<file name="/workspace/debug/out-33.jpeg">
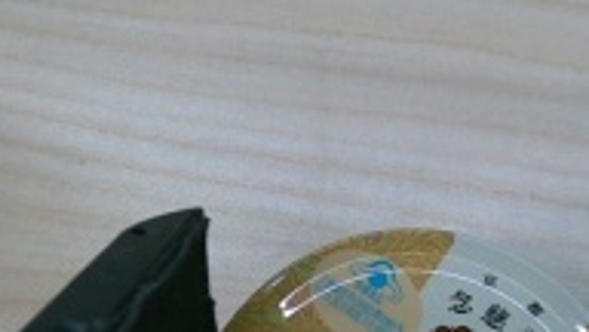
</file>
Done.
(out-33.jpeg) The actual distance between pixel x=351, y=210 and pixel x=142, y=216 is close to 44 mm.
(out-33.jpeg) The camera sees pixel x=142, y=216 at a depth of 144 mm.
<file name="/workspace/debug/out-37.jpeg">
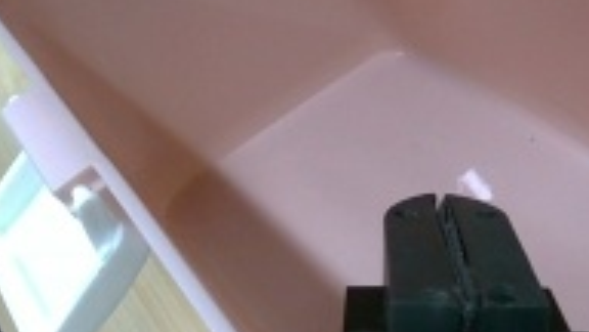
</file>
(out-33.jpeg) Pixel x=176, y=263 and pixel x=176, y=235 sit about 5 mm from each other.
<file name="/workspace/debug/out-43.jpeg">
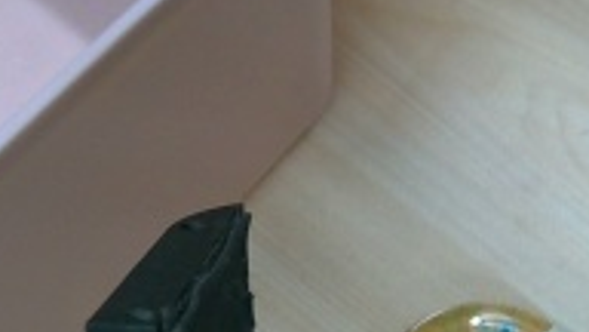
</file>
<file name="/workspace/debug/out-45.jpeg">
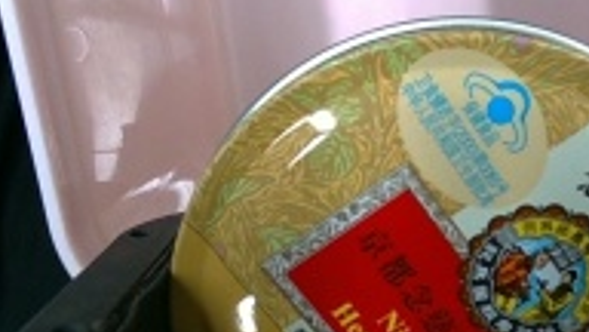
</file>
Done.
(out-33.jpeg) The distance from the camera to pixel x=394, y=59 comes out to 151 mm.
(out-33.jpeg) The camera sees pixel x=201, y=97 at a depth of 155 mm.
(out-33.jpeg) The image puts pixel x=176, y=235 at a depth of 87 mm.
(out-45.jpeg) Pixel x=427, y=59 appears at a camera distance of 64 mm.
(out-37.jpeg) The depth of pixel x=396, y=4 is 299 mm.
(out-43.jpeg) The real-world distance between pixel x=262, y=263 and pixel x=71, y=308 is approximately 71 mm.
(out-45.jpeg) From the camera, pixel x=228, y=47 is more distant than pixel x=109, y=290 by 166 mm.
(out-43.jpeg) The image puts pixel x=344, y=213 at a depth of 238 mm.
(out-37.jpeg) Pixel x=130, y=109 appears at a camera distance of 261 mm.
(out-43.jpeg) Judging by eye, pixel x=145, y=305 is 73 mm from the camera.
